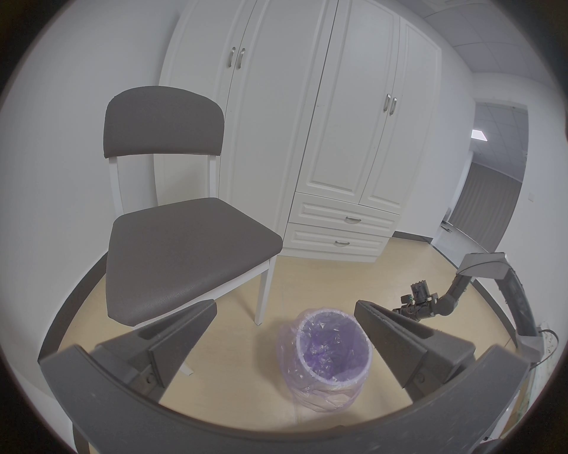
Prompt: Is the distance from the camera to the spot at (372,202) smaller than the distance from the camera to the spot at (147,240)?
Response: No.

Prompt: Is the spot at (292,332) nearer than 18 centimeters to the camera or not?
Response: No.

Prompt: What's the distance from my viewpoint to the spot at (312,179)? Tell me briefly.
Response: Maybe 78 centimeters.

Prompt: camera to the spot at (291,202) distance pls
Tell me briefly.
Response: Estimated at 83 centimeters.

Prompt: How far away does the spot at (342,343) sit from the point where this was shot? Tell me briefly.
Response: Estimated at 42 centimeters.

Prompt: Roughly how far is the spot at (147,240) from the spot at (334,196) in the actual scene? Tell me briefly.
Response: That's roughly 83 centimeters.

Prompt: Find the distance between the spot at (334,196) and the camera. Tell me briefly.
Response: That's 83 centimeters.

